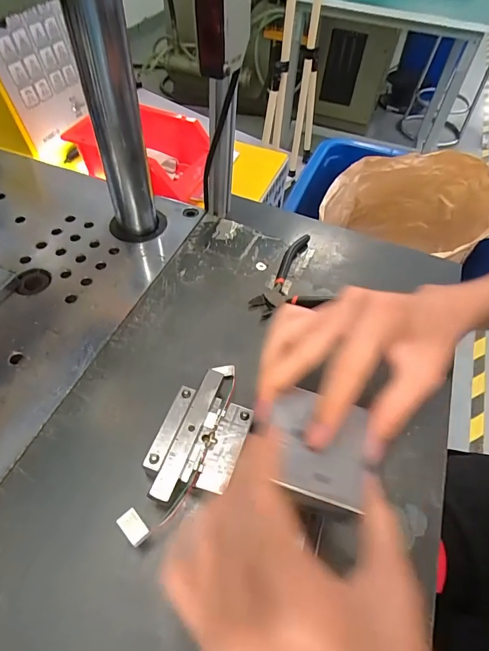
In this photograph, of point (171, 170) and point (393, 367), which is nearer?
point (393, 367)

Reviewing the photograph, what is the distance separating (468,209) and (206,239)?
779mm

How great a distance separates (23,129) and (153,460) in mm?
510

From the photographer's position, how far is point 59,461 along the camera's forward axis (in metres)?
0.280

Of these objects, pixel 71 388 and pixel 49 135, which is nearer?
pixel 71 388

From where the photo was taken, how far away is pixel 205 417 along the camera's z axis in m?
0.279

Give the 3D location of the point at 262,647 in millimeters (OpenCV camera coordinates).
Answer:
(6, 110, 131)

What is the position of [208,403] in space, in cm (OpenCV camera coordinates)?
(-2.7, 5.8, 28.5)

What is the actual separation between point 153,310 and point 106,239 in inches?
4.67

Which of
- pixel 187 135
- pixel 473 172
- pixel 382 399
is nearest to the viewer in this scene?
pixel 382 399

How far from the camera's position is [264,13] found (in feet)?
6.820

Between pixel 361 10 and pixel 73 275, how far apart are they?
5.668 ft

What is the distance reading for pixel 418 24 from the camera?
1.514m

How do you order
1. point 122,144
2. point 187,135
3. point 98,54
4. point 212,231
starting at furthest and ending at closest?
point 187,135
point 212,231
point 122,144
point 98,54

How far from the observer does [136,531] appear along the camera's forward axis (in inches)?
9.10

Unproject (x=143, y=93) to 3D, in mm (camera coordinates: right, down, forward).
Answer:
(-627, -1444, 2395)

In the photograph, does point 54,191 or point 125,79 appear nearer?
point 125,79

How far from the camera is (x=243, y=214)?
464 millimetres

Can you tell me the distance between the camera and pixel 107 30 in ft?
0.935

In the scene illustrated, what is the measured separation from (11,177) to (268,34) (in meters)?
2.239

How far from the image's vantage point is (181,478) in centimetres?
25.5

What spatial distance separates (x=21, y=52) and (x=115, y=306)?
0.402 m

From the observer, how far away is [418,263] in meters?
0.440
